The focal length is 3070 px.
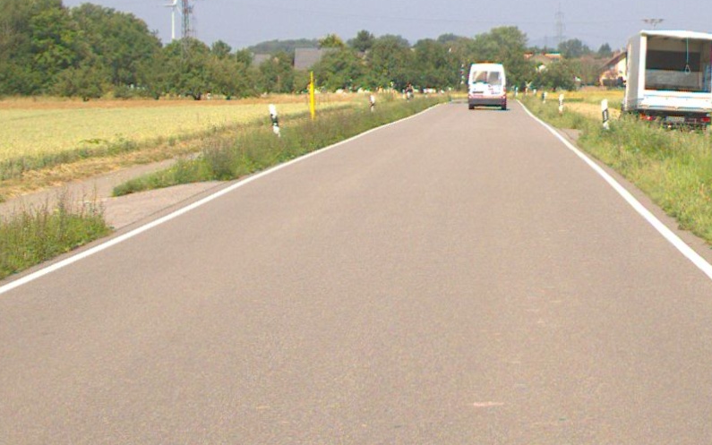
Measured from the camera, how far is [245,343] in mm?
17783

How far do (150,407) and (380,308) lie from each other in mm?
5550

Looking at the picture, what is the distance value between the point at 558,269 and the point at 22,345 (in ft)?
22.0

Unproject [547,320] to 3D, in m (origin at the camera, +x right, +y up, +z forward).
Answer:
(1.20, -0.60, 19.14)

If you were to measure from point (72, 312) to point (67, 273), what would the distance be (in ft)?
14.3

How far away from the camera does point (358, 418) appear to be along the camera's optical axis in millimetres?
13566

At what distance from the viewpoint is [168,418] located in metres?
13.9

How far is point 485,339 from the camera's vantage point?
17618 mm

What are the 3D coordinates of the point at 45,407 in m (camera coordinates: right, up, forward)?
(-1.46, -0.87, 14.66)

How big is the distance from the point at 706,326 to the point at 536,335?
52.3 inches

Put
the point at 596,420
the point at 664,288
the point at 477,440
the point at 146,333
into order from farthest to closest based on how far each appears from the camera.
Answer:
1. the point at 664,288
2. the point at 146,333
3. the point at 596,420
4. the point at 477,440

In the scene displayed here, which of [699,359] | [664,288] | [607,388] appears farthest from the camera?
[664,288]

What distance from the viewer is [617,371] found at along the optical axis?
51.9ft

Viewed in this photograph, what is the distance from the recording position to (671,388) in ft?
49.0

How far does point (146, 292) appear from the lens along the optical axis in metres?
22.7

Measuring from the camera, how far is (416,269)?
78.4ft

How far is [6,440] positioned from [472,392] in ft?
8.26

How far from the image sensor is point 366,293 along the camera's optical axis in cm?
2141

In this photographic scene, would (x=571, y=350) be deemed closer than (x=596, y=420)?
No

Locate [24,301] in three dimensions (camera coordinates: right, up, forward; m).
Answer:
(-2.36, -0.55, 22.11)

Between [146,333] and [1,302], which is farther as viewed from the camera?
[1,302]

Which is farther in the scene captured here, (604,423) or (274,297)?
(274,297)

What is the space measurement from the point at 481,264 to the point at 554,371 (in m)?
9.00
